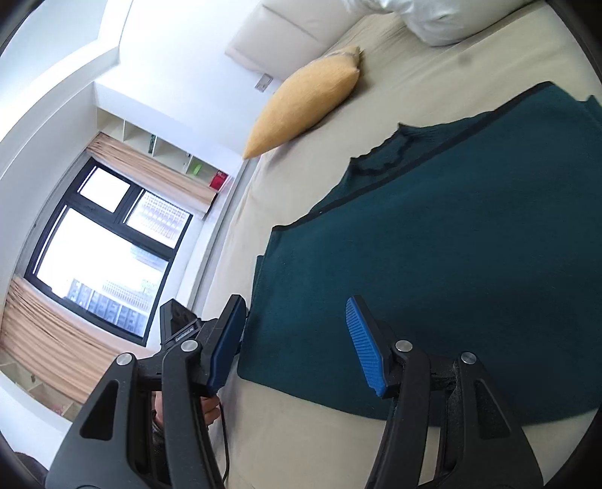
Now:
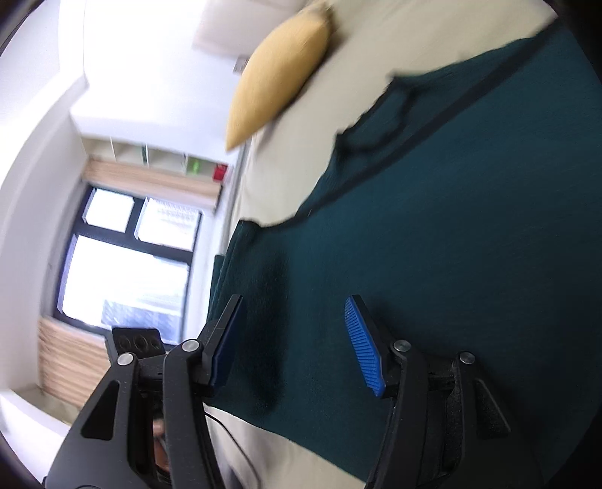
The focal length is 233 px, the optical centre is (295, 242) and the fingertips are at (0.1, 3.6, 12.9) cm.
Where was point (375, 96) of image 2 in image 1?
[385, 137]
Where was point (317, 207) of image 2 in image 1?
[327, 209]
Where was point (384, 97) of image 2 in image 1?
[391, 139]
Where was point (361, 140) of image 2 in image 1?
[370, 165]
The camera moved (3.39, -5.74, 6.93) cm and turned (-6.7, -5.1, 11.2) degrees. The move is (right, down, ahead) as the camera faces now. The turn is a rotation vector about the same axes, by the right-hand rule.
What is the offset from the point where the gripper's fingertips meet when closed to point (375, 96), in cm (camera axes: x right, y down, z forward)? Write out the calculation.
Same point in image 1: (385, 137)
Lens distortion: too large to triangulate
Estimated depth ~ 18.5 cm
Right of the camera ~ 7.9 cm
Down from the camera ~ -14.4 cm
Offset = (right, down, depth) - fingertips = (7.9, -14.4, 18.5) - (0.1, 3.6, 12.9) = (7.8, -18.0, 5.6) cm
Between the fingers? no
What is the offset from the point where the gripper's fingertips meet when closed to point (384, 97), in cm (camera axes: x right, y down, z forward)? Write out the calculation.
Same point in image 1: (391, 139)
Lens distortion: too large to triangulate
Estimated depth ~ 16.3 cm
Right of the camera ~ 7.8 cm
Down from the camera ~ -12.7 cm
Offset = (right, down, depth) - fingertips = (7.8, -12.7, 16.3) - (0.1, 3.6, 12.9) = (7.7, -16.3, 3.4) cm
Between the fingers? no
